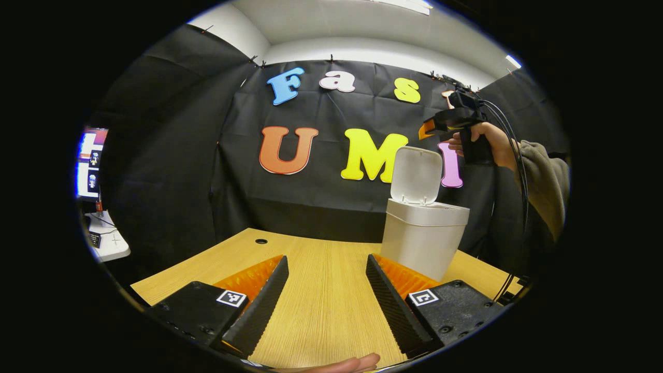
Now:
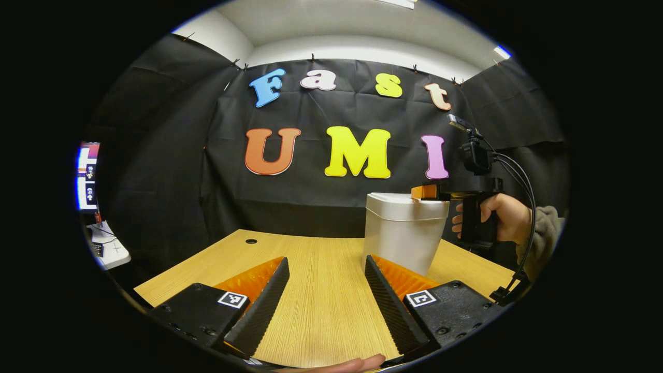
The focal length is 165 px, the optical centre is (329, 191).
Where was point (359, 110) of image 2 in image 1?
[377, 113]
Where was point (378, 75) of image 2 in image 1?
[397, 79]
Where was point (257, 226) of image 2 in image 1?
[267, 226]
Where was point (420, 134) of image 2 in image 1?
[436, 141]
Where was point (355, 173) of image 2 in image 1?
[372, 177]
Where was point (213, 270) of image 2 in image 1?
[220, 269]
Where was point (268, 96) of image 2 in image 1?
[286, 94]
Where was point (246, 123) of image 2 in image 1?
[263, 120]
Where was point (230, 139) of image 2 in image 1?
[245, 135]
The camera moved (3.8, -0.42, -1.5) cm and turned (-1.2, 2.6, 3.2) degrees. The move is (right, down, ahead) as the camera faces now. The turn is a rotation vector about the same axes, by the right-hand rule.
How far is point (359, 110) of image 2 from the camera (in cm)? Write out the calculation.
Match in image 1: (377, 113)
Lens distortion: too large to triangulate
Depth by eye ≈ 80.9 cm
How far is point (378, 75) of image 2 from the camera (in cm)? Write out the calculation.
Match in image 1: (397, 79)
Lens distortion: too large to triangulate
Depth by eye ≈ 81.0 cm
